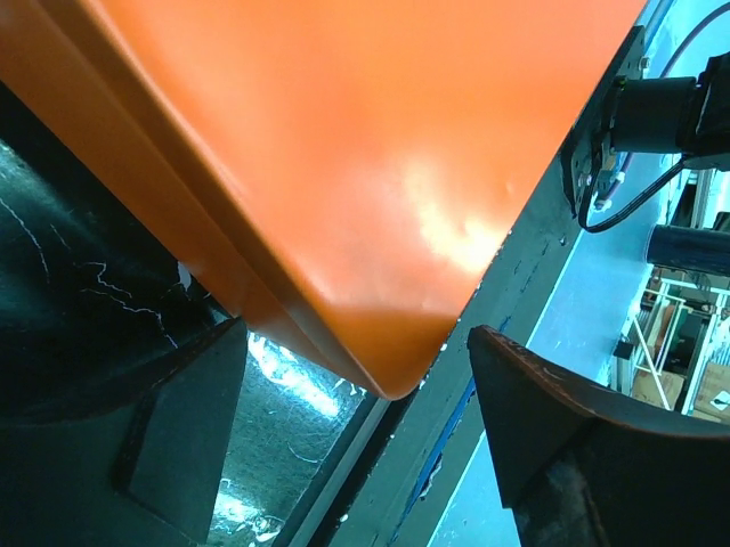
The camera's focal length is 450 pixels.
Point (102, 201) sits 11.8 cm from the camera.
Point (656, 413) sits 7.9 cm from the camera.
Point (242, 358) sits 14.4 cm from the camera.
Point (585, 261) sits 48.0 cm from the camera.
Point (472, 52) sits 11.2 cm from the camera.
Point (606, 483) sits 6.5 cm from the camera.
